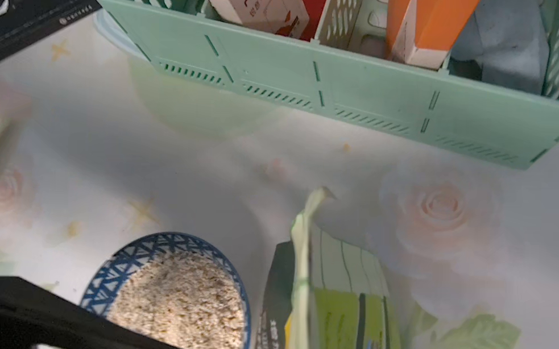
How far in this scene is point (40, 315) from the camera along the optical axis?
13.5 cm

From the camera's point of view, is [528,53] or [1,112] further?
[528,53]

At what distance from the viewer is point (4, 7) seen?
16.06 inches

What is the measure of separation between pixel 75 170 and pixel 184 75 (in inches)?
5.02

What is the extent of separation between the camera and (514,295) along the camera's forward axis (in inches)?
10.33

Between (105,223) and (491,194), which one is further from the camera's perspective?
(105,223)

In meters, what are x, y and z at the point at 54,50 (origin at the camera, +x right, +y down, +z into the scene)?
(-0.221, -0.113, 0.409)

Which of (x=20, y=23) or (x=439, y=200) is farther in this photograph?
(x=20, y=23)

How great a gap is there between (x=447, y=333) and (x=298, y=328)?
231 millimetres

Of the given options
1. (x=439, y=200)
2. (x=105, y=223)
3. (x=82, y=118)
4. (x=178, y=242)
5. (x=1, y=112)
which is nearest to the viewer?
(x=1, y=112)

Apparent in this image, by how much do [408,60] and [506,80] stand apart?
109 millimetres

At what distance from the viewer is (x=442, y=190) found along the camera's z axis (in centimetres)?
29.5

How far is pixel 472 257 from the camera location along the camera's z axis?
27.6 centimetres

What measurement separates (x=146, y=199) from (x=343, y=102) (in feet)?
0.61

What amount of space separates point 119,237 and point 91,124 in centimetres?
10.8

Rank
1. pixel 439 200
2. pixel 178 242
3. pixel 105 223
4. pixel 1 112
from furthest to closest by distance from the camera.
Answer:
pixel 105 223 > pixel 439 200 > pixel 178 242 > pixel 1 112

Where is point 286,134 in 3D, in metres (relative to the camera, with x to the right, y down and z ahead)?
(0.008, -0.030, 0.334)

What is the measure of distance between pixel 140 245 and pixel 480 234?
249 mm

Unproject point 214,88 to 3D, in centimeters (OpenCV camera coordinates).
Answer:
(-5.7, -7.1, 36.1)

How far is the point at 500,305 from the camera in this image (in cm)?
26.2

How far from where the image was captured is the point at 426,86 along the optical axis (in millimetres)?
237

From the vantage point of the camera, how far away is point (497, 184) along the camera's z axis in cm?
28.7

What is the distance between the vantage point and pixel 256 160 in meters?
0.33
